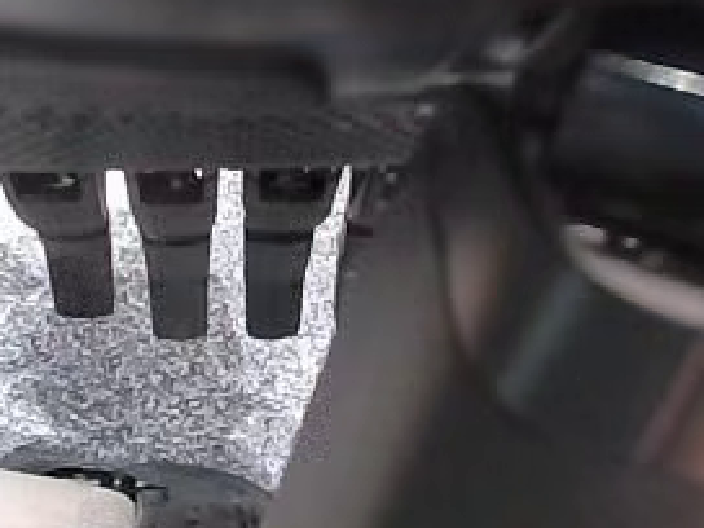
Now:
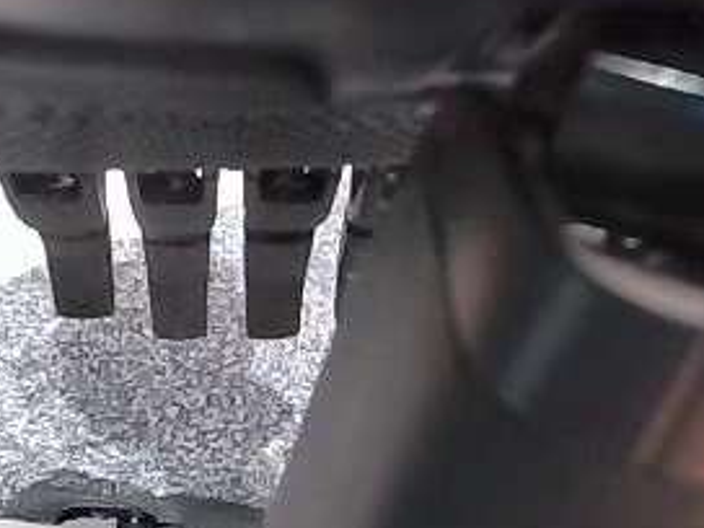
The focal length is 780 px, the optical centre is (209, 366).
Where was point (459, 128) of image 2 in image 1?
on the gripper
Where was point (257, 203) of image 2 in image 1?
on the gripper
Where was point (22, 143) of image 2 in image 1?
on the gripper
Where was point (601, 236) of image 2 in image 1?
on the gripper
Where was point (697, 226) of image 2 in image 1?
on the gripper
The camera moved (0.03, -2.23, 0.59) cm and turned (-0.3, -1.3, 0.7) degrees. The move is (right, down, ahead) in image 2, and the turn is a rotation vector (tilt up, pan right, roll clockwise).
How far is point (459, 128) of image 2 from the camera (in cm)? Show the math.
Match in image 1: it moves with the camera, so can't triangulate
Depth ≈ 5.7 cm
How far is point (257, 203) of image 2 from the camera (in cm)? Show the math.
Match in image 1: it moves with the camera, so can't triangulate
Depth ≈ 14.2 cm
